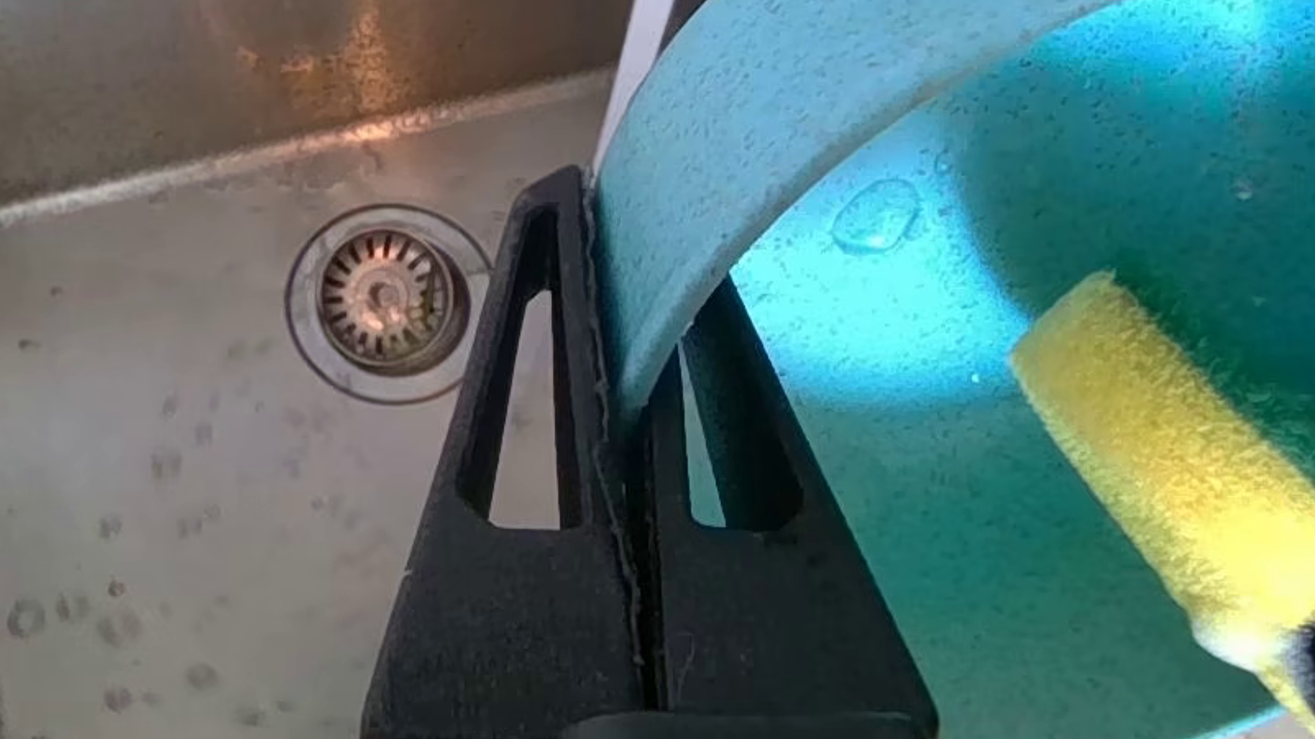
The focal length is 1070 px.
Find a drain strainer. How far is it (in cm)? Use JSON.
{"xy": [393, 271], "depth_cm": 58.7}
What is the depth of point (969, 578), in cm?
14.9
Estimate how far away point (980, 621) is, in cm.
14.5
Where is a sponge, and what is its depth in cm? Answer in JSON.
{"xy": [1282, 534], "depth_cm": 12.2}
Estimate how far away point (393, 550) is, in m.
0.534
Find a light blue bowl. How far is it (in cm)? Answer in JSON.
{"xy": [1151, 50], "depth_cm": 13.8}
